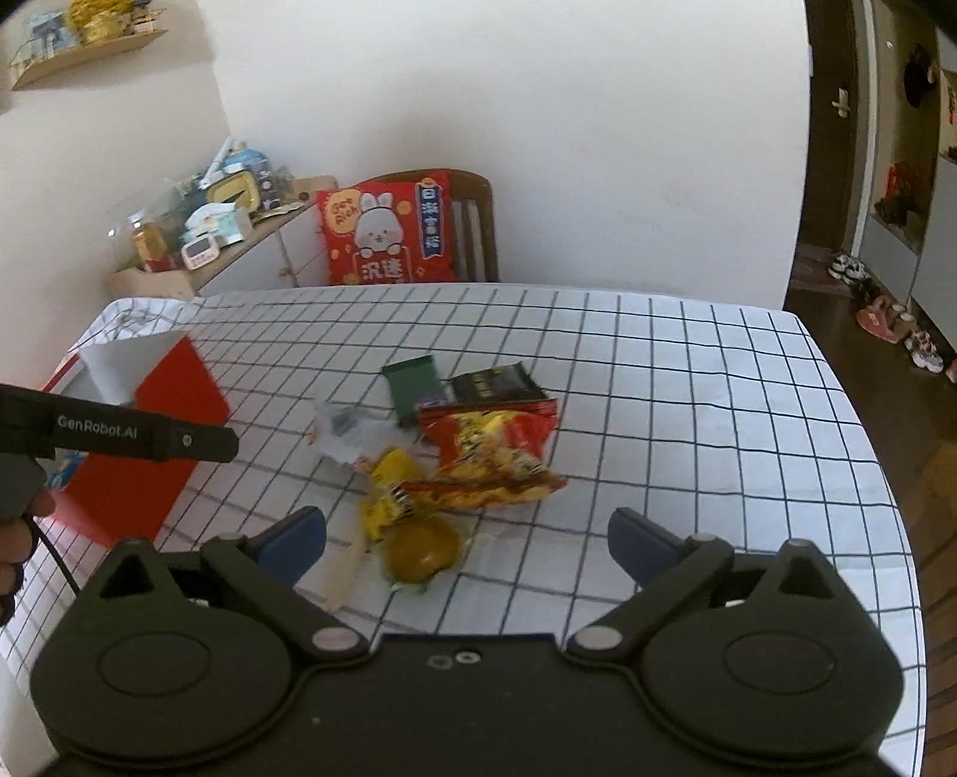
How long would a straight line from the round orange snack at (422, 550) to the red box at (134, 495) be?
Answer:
Somewhere around 0.270 m.
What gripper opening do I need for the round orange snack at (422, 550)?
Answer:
0.054 m
